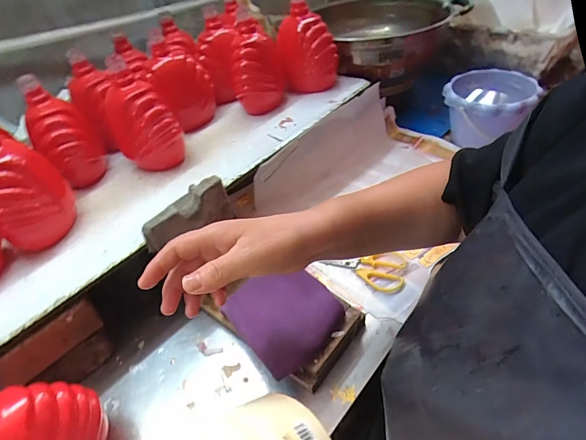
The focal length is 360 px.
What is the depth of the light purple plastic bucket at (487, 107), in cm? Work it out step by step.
Endpoints: (442, 93), (543, 93)
Real span ≈ 19.9 cm
Span in pixels = 543 - 442 = 101 px
Distance = focal length * real span / span in pixels = 360 * 19.9 / 101 = 70.9 cm
